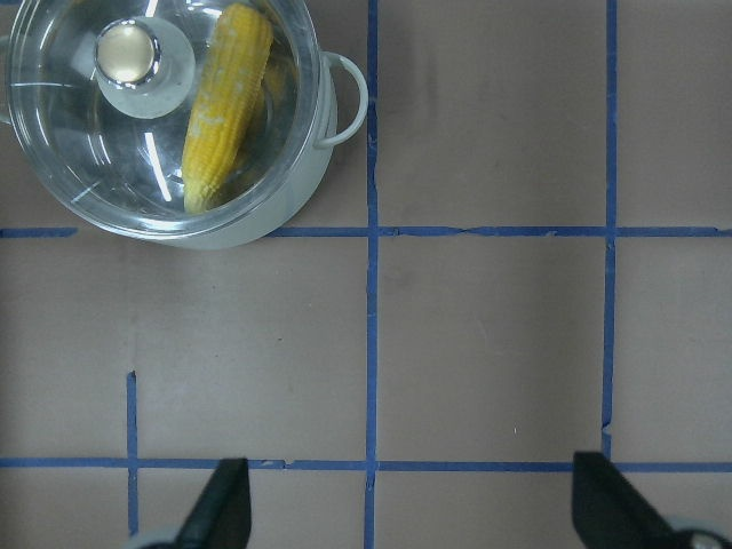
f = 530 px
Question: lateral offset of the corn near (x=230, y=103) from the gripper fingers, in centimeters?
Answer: Relative to the jaws, the side-to-side position of the corn near (x=230, y=103) is 12.6 centimeters left.

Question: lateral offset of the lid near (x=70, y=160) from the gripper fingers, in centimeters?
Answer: Relative to the jaws, the side-to-side position of the lid near (x=70, y=160) is 25.0 centimeters left.

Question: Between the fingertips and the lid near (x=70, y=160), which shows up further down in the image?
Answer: In the image, the fingertips appear further down.

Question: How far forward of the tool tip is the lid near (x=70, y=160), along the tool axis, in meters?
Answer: Only counting the approach direction, the lid near (x=70, y=160) is forward of the fingertip plane by 0.276 meters.

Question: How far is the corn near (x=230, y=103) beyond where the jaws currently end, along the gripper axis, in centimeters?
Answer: The fingertips would come level with the corn near (x=230, y=103) after a forward move of 29.5 centimeters.

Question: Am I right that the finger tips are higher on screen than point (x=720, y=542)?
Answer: Yes.

